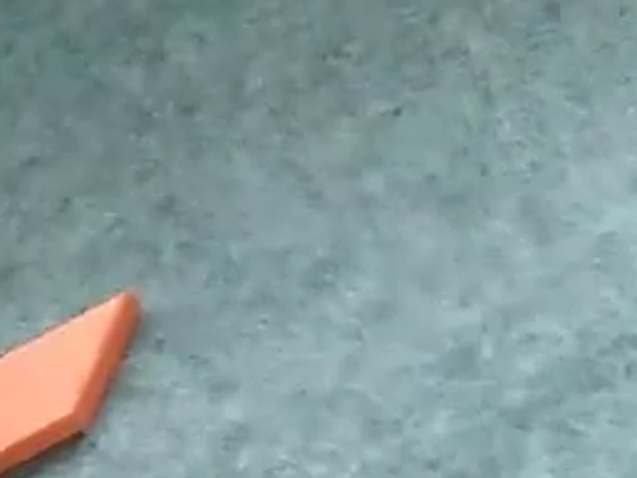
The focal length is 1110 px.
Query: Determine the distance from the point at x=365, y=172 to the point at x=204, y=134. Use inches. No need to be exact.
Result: 2 in
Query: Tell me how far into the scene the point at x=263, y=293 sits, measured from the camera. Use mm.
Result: 277 mm
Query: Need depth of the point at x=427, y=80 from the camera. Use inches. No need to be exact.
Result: 12 in
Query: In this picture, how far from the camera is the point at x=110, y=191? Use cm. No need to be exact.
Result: 31 cm
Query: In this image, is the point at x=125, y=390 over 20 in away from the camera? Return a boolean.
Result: false
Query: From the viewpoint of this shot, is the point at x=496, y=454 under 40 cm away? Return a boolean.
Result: true
